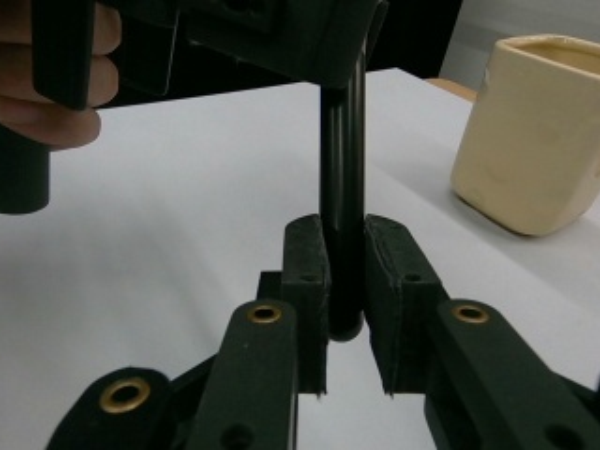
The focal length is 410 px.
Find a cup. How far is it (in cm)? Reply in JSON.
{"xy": [570, 92], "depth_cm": 21.8}
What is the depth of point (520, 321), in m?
0.22
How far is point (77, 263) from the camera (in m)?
0.22
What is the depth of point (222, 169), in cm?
31.4
